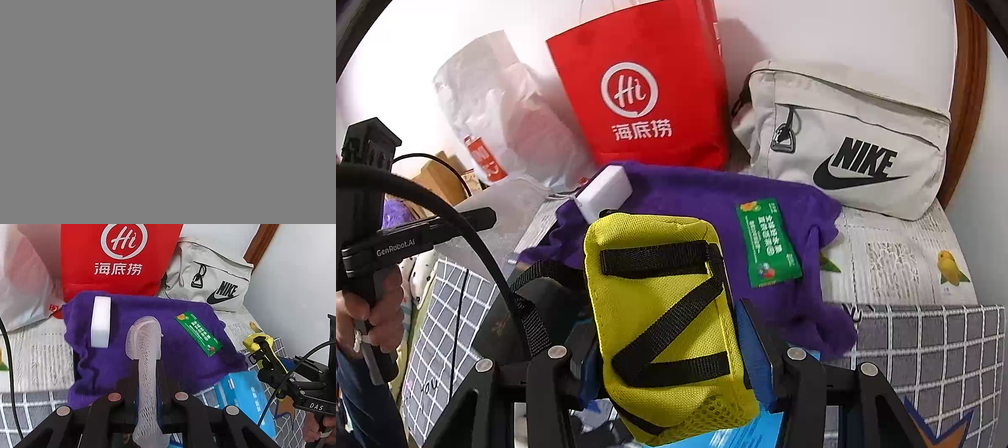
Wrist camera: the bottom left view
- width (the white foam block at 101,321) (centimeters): 3
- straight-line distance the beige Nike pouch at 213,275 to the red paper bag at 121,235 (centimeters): 27
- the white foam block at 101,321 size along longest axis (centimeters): 9
